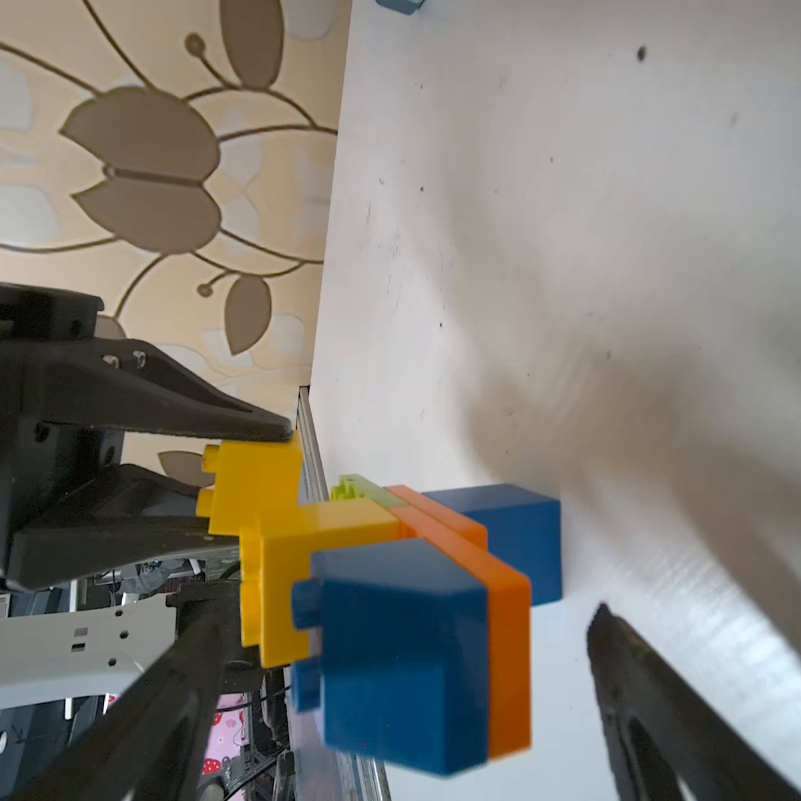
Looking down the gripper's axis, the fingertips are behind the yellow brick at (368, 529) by 0.03 m.
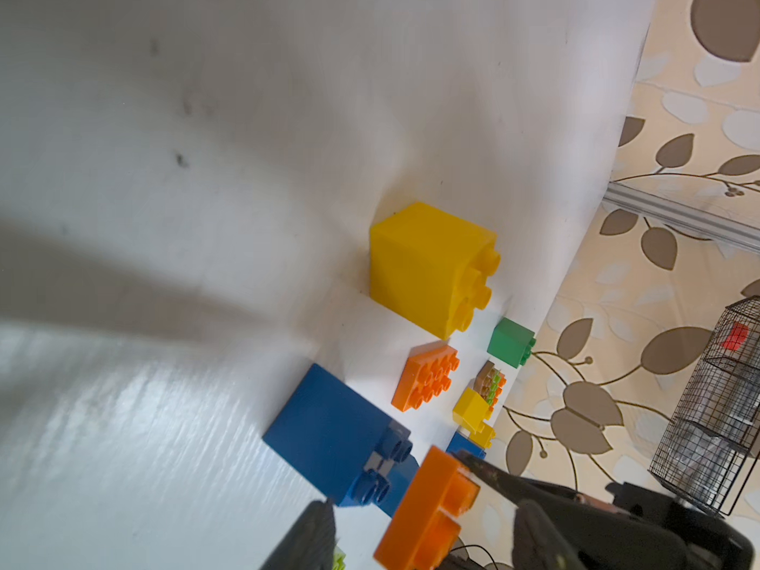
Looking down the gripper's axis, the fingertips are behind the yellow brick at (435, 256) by 0.06 m.
